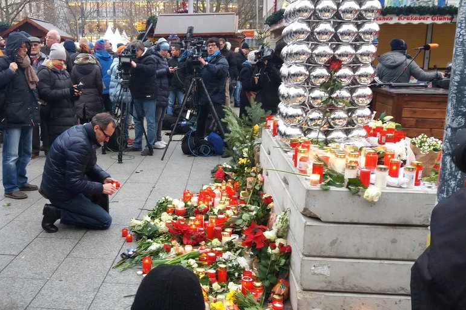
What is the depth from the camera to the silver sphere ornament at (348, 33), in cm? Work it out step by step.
Opposite edges: (336, 32), (357, 32)
True span across the line of sight ≈ 19.9 cm
Span in pixels = 357 - 336 = 21 px
Focal length ≈ 510 px
Depth = focal length · true span / span in pixels = 510 · 19.9 / 21 = 483.3 cm
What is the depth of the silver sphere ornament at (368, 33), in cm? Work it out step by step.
Opposite edges: (358, 31), (378, 31)
True span across the line of sight ≈ 19.4 cm
Span in pixels = 378 - 358 = 20 px
Depth = focal length · true span / span in pixels = 510 · 19.4 / 20 = 494.7 cm
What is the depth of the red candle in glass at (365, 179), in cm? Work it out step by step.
Opposite edges: (367, 169), (365, 186)
True span across the line of sight ≈ 11.4 cm
Span in pixels = √((367 - 365)² + (186 - 169)²) = 17 px
Depth = focal length · true span / span in pixels = 510 · 11.4 / 17 = 342.0 cm
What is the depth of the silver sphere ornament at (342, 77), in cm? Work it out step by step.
Opposite edges: (338, 81), (351, 69)
True span across the line of sight ≈ 16.7 cm
Span in pixels = √((351 - 338)² + (81 - 69)²) = 18 px
Depth = focal length · true span / span in pixels = 510 · 16.7 / 18 = 473.2 cm
